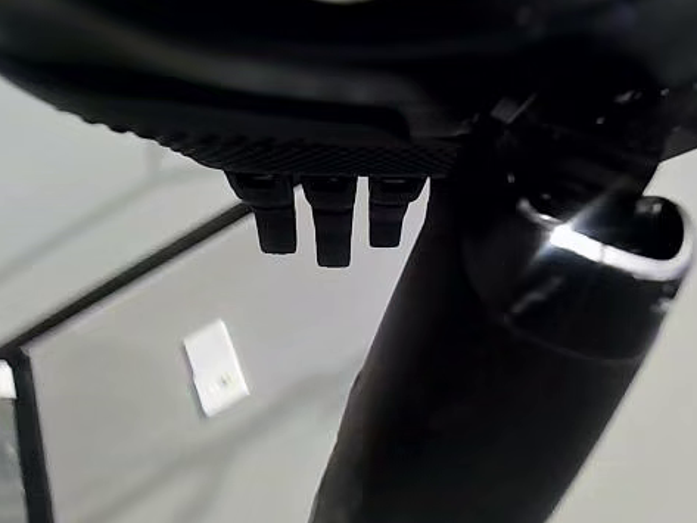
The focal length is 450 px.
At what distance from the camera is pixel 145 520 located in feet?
2.507

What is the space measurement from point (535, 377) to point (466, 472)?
0.92 inches

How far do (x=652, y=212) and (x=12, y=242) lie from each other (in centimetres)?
91.2

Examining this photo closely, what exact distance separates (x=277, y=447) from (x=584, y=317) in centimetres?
73.9

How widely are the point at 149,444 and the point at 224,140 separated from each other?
87.1 centimetres

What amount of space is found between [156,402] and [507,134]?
0.896 m

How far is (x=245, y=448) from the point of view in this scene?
0.744m

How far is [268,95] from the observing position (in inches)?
2.44

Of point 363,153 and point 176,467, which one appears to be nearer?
point 363,153

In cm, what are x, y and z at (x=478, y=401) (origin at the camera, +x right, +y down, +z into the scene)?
(2.1, 2.3, 7.2)

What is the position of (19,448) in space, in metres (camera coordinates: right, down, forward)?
(-0.568, 0.325, 0.824)

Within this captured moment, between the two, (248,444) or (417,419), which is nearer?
(417,419)

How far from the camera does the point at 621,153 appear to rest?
0.196 feet

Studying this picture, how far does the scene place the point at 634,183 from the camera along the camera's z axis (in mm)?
61

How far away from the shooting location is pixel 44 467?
84.9 centimetres

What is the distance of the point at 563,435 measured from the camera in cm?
7.0

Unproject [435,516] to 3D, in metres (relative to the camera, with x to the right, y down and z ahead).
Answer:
(0.016, 0.047, 0.082)

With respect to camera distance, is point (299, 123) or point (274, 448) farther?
point (274, 448)

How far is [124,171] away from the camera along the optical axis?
0.746m

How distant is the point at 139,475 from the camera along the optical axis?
2.614 feet

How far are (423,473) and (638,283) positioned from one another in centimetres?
5.0
